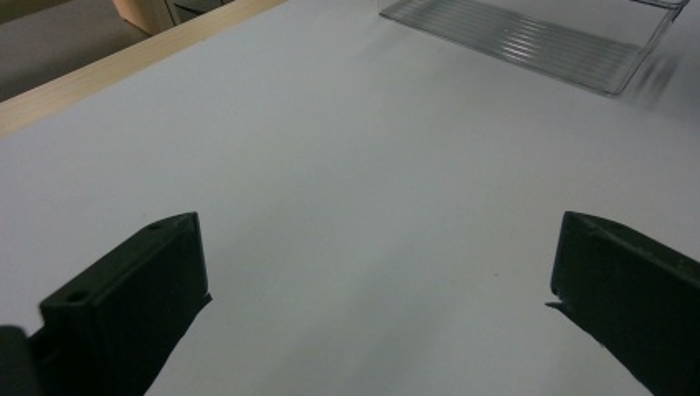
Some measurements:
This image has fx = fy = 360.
nearer of the spot at (71,42) and the spot at (545,253): The spot at (545,253).
range to the spot at (217,43): 371 mm.
more distant of the spot at (154,91) / the spot at (385,264): The spot at (154,91).
sensor-to-spot at (170,111) distance: 303 mm.
depth at the spot at (674,78): 319 mm.
distance between the spot at (170,111) and the spot at (674,78): 444 mm.
Distance (the spot at (545,253), the spot at (154,91)): 338 mm.
